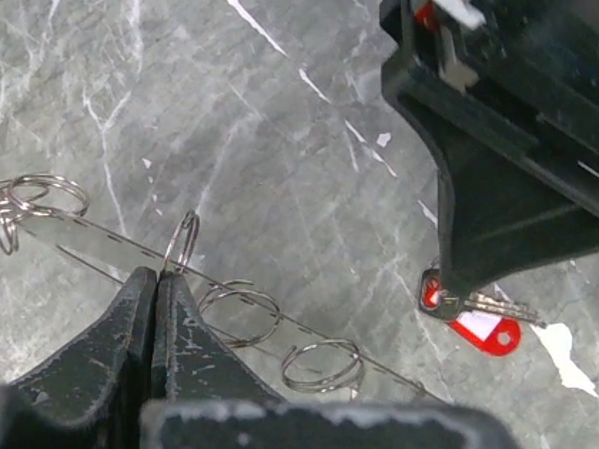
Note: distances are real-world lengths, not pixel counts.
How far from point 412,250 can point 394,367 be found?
0.058 metres

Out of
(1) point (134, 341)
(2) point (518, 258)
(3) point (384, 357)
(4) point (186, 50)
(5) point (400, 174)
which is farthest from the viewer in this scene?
(4) point (186, 50)

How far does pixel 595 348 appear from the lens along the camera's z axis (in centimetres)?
30.5

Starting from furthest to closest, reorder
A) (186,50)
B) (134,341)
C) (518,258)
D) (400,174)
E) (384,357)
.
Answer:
(186,50) > (400,174) > (384,357) > (518,258) > (134,341)

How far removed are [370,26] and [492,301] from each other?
0.165 m

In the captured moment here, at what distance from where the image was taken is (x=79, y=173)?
0.335m

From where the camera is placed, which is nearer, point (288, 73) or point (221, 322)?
point (221, 322)

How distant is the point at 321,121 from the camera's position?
13.50 inches

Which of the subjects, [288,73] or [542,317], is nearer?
[542,317]

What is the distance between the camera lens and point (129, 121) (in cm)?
34.5

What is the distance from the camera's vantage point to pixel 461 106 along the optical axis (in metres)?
0.197

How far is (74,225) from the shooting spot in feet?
1.065

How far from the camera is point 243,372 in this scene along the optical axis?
8.7 centimetres

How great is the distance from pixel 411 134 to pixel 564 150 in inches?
5.10

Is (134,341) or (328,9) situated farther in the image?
(328,9)

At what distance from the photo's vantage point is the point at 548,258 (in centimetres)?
24.8

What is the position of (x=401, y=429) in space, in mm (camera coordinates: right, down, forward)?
(5, 11, 35)

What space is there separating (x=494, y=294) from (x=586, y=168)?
10.6 centimetres

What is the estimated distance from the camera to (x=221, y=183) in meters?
0.332

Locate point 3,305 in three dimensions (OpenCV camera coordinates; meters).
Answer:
(-0.159, 0.044, 0.311)

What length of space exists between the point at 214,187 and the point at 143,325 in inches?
9.17

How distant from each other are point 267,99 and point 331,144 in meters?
0.045

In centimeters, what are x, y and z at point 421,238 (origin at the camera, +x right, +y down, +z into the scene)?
(5.8, 0.7, 32.2)
